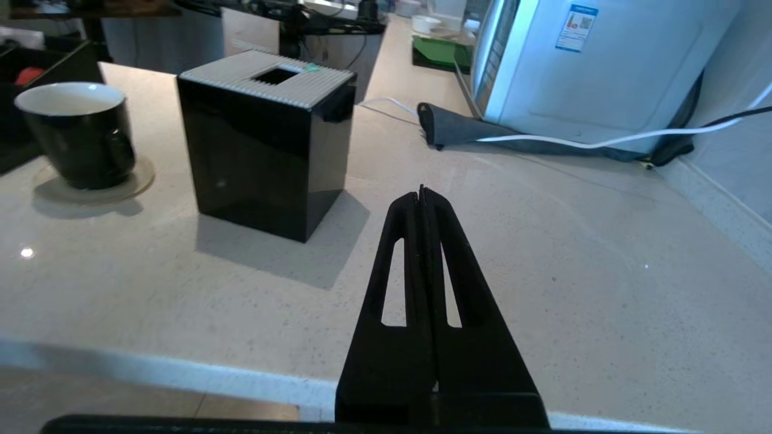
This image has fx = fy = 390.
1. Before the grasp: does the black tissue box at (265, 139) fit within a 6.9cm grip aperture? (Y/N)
N.
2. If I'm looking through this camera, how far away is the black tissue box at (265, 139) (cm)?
Approx. 35.3cm.
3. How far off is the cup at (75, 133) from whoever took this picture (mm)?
Approx. 379mm.
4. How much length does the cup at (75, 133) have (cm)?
Approx. 12.0cm.
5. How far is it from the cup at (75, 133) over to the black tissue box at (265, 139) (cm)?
Approx. 19.9cm.
